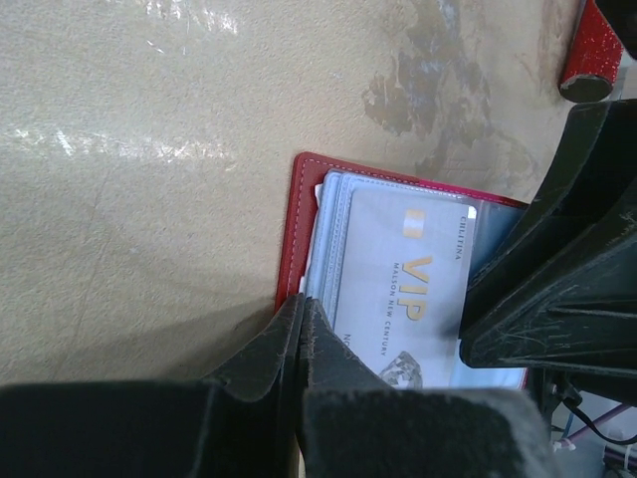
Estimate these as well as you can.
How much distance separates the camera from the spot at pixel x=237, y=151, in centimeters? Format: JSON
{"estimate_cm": 13}
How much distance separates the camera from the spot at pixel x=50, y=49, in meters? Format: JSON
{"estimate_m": 0.09}
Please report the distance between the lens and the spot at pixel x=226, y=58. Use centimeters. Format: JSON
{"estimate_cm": 12}
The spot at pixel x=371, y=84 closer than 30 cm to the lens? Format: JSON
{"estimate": true}
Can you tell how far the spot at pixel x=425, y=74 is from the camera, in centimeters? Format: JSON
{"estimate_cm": 20}
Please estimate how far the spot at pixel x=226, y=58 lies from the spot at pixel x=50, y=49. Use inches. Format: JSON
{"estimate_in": 2}
